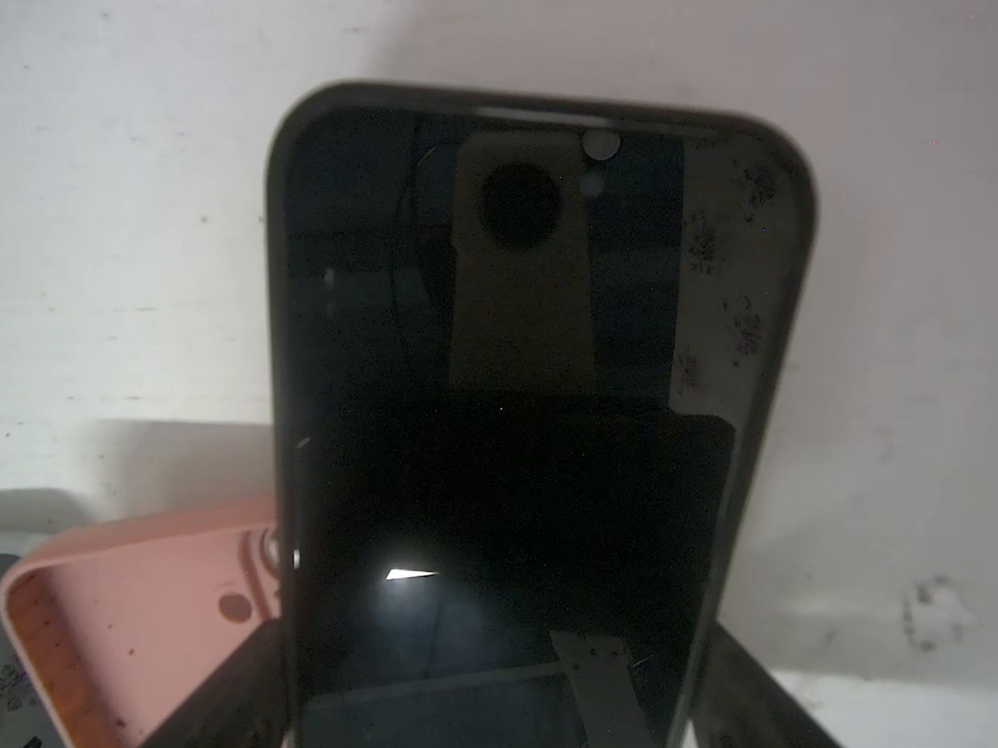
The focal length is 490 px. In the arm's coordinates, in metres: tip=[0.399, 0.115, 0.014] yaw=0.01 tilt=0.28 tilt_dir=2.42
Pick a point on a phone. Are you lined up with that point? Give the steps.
Phone: pixel (500, 385)
Where the gripper would land: (480, 644)
Offset right in the image ≈ 0.004 m
Offset up in the image ≈ 0.051 m
Image right, in the arm's axes = (cos(yaw), sin(yaw)) = (cos(0.01), sin(0.01)) = (1.000, 0.010)
Image up, in the arm's axes = (-sin(yaw), cos(yaw)) = (-0.010, 1.000)
Move = offset right * image right + offset up * image up = 0.004 * (1.000, 0.010) + 0.051 * (-0.010, 1.000) = (0.003, 0.051) m
Target = tip + move = (0.399, 0.115) + (0.003, 0.051) = (0.402, 0.166) m
Length of the move = sqrt(0.003^2 + 0.051^2) = 0.051 m
Lined up (within 0.02 m)? 0.051 >= 0.02, so no
